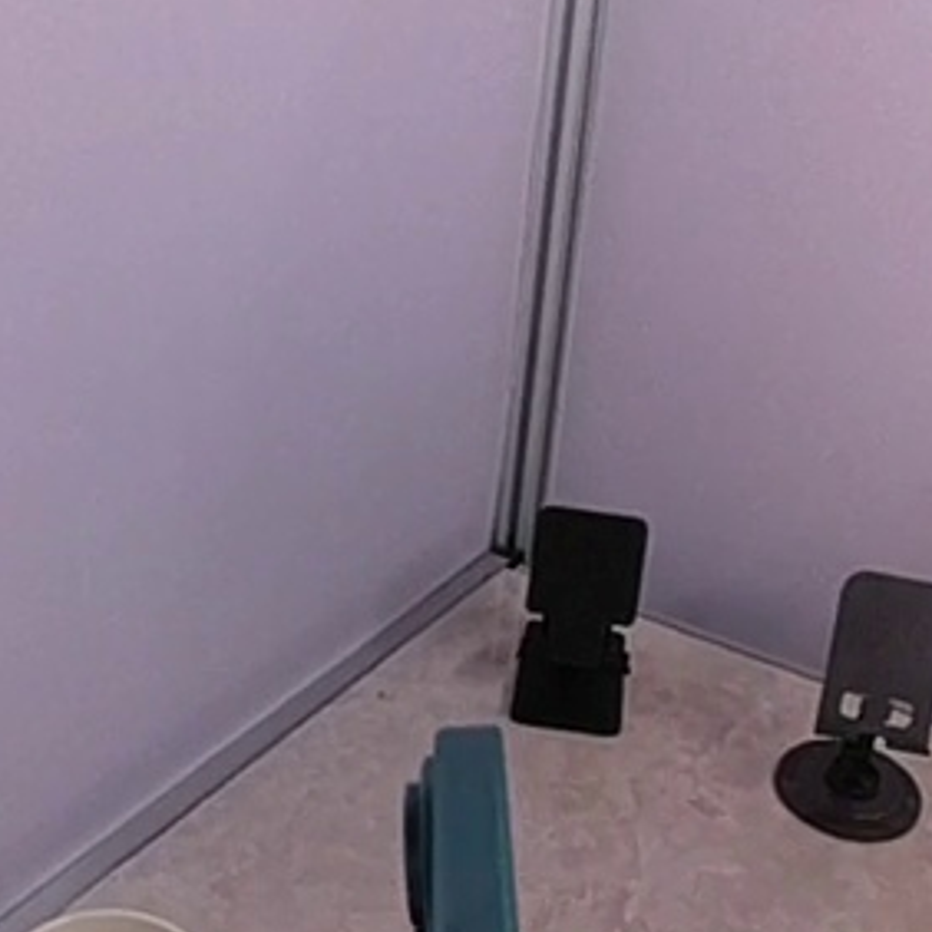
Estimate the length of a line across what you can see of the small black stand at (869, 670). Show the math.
Physical size ≈ 15.7 cm
Endpoints: (839, 839), (886, 575)
Size in the image = sqrt((886 - 839)^2 + (839 - 575)^2) = 268 px
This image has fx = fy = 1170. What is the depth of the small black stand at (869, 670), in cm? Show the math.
Depth = focal length * physical size / size in the image = 1170 * 15.7 / 268 = 68.5 cm
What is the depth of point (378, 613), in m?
0.82
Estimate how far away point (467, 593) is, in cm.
88.3
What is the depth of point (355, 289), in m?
0.67
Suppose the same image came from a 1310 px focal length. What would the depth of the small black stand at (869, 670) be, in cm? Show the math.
Depth = focal length * physical size / size in the image = 1310 * 15.7 / 268 = 76.7 cm
